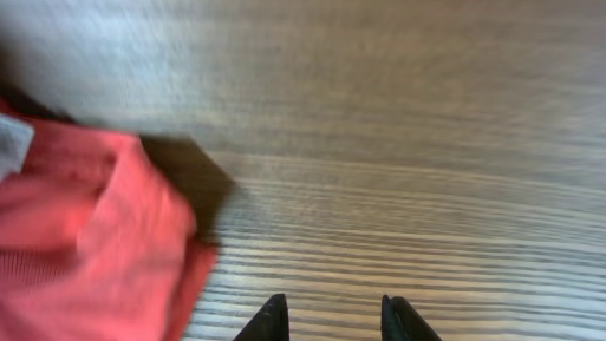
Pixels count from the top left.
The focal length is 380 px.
[request] depth from camera for the red cloth at pixel (89, 269)
(in centimetres)
[reply] The red cloth at pixel (89, 269) lies at roughly 19.6 centimetres from the camera.
[request] Looking at the image, how far left or right of the fingertips is the red cloth at pixel (89, 269), in centimetres?
[reply] Lining my fingers up with the red cloth at pixel (89, 269) takes a sideways move of 13.2 centimetres left.
